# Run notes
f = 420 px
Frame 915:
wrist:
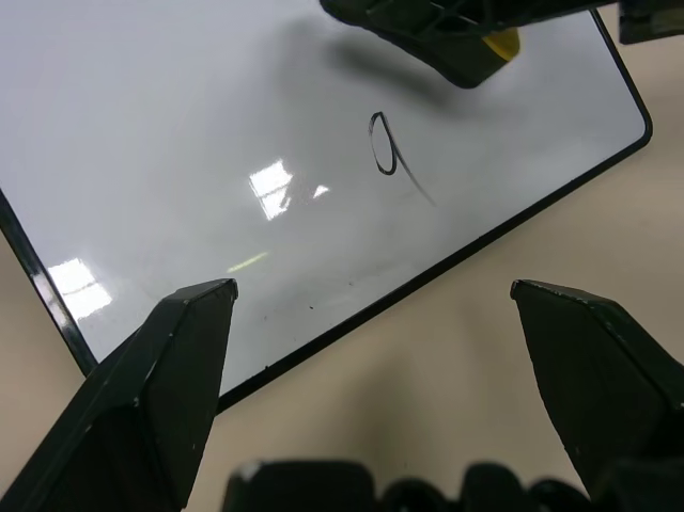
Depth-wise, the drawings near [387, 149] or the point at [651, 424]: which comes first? point at [651, 424]
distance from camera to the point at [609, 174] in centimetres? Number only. 20.4
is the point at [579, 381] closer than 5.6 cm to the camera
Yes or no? no
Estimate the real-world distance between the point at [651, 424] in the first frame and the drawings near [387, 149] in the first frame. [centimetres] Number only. 13.2
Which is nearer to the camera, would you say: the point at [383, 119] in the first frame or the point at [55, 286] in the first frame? point at [55, 286] in the first frame
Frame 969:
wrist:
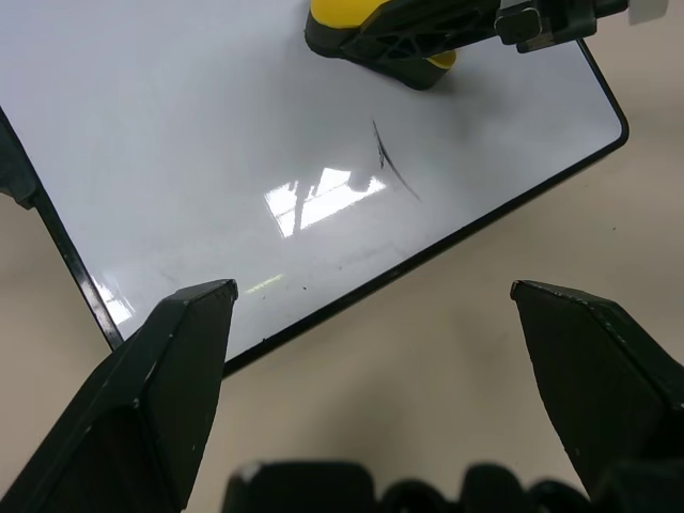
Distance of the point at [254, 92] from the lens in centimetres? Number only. 17.3
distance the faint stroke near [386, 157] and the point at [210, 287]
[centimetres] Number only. 11.3
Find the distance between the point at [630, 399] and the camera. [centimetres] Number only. 6.5
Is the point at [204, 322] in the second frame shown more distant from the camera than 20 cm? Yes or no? no
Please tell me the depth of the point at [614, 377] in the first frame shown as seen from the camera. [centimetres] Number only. 6.8
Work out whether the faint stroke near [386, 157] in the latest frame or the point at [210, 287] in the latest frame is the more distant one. faint stroke near [386, 157] in the latest frame
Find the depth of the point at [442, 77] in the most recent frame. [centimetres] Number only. 19.5
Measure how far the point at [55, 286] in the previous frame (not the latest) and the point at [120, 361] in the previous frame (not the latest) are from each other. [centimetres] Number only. 8.3
